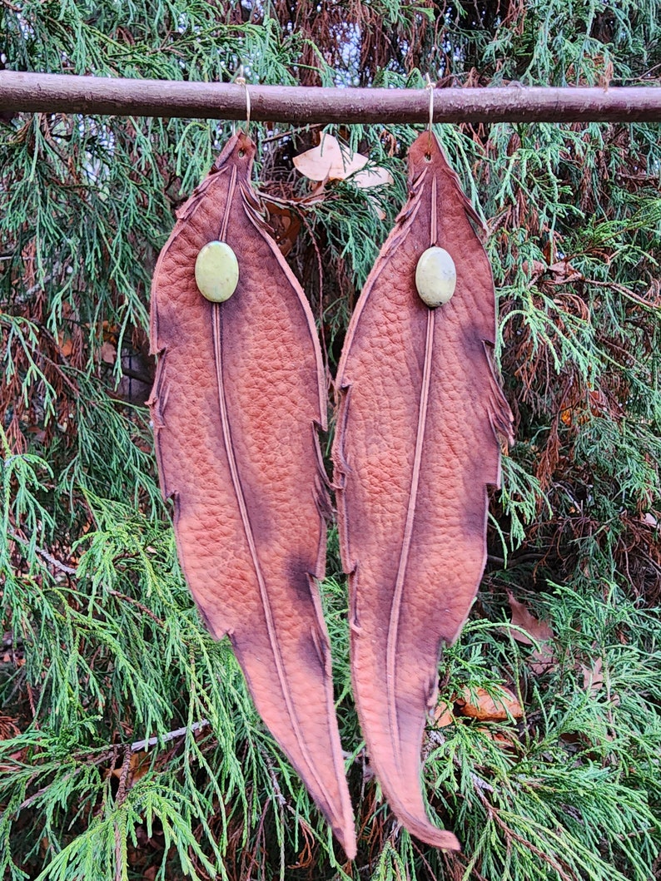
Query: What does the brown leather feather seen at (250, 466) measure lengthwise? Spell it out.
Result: One hundred forty-three millimetres.
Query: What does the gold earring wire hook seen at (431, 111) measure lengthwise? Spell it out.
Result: Eighteen millimetres.
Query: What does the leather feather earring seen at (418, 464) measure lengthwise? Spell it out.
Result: One hundred thirty-seven millimetres.
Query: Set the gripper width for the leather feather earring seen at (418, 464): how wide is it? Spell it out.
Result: Thirty-three millimetres.
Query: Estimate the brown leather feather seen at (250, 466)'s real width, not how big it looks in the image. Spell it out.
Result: Thirty-two millimetres.
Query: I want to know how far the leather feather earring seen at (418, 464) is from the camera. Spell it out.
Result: One hundred eighty-four millimetres.
